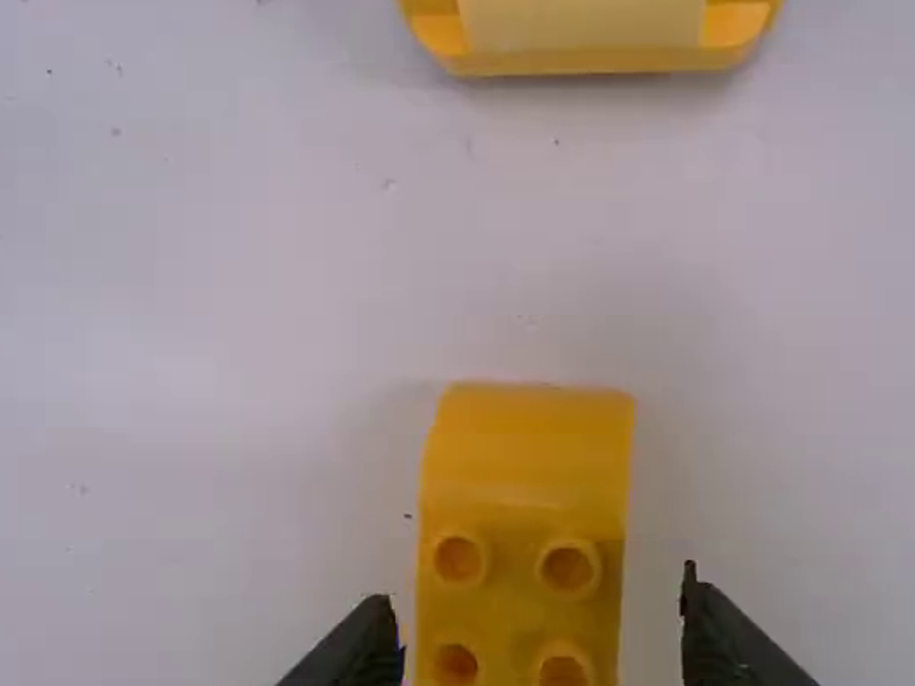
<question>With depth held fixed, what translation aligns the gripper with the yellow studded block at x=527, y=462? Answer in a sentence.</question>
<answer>It needs 0.1 in left and 0.7 in up.</answer>
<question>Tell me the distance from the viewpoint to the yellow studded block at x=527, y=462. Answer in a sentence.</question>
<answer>I'd estimate 3.9 in.</answer>
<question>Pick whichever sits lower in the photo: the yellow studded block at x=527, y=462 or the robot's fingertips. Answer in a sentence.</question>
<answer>The robot's fingertips are lower in the photo.</answer>
